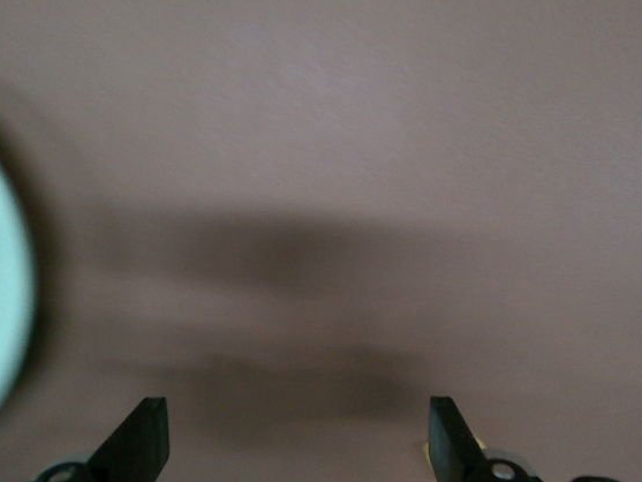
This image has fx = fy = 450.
[request] What depth would a depth sensor at the camera report for the surface at <513, 258> (metres)?
[reply] 0.215
[request] Which is farther out, the surface at <13, 379> or the surface at <459, 432>?
[reply] surface at <13, 379>
[request] Checking: how far is the surface at <91, 344> from my camera right now (metres)?
[reply] 0.208
[request] Is the surface at <0, 477> in excess of 0.32 metres from the lens? Answer yes or no.
[reply] No.
[request] Can you tell if the surface at <42, 364> is more than 0.3 metres away from the camera? Answer yes or no.
[reply] No.
[request] The surface at <432, 411> is less than 0.08 metres from camera, true? Answer yes or no.
[reply] No.
[request] What distance is there between the surface at <13, 379> and the surface at <432, 411> (metres)?
[reply] 0.191
